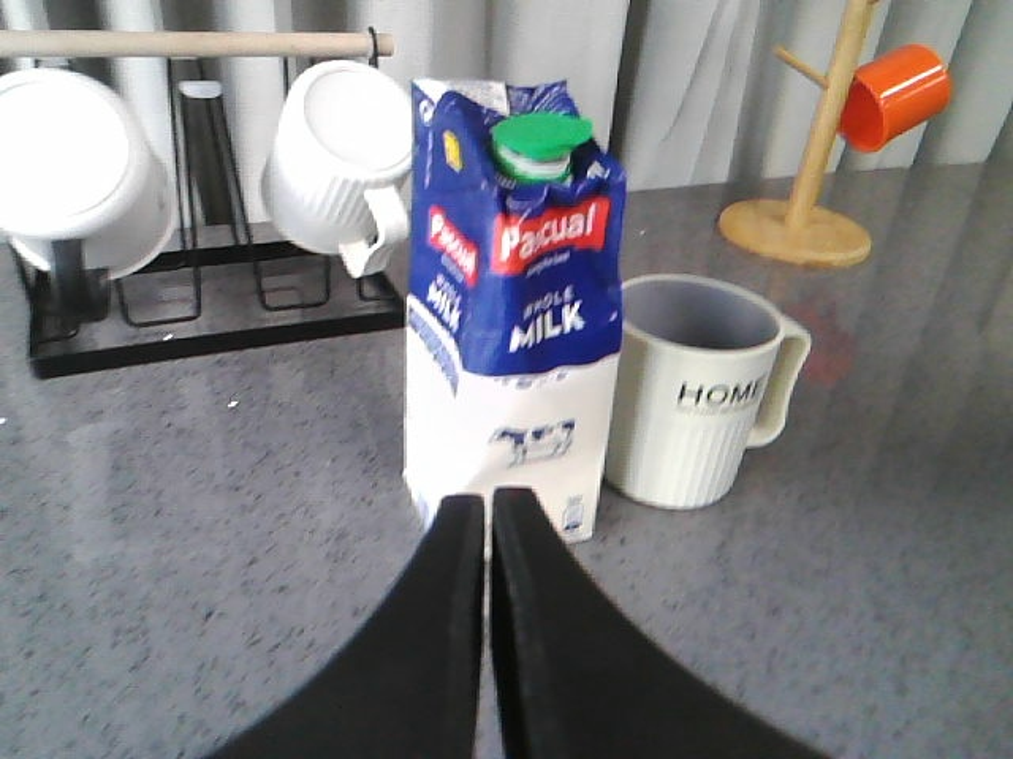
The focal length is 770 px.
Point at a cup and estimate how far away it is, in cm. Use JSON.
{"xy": [713, 356], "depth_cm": 33.7}
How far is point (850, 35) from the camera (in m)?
0.630
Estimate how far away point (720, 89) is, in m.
0.760
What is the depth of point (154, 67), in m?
0.551
